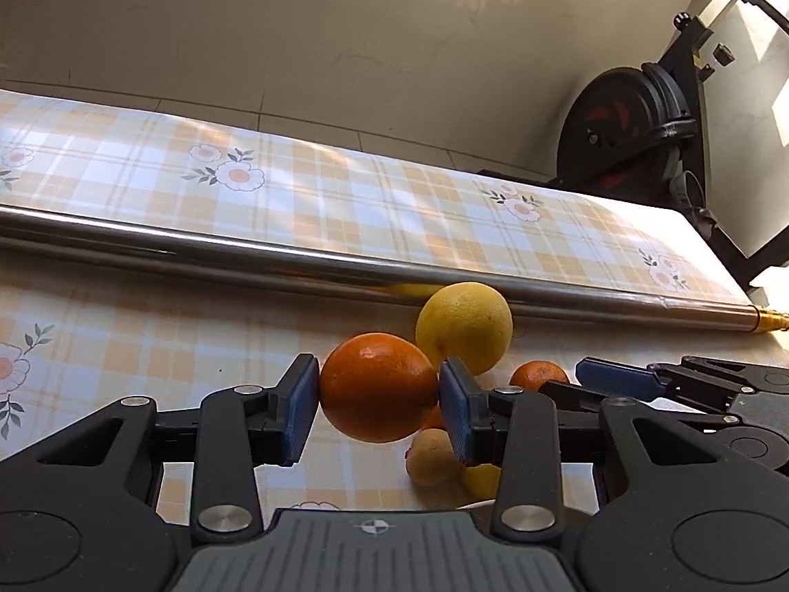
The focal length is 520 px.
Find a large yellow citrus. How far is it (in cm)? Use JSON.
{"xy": [467, 319], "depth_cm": 27.9}
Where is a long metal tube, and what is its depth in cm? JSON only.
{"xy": [51, 235], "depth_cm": 25.9}
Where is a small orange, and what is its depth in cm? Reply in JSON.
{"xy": [379, 387], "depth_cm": 13.6}
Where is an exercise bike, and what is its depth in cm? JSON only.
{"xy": [631, 141], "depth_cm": 118.0}
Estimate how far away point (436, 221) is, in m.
0.43
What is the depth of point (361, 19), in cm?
130.9
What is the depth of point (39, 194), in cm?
30.5
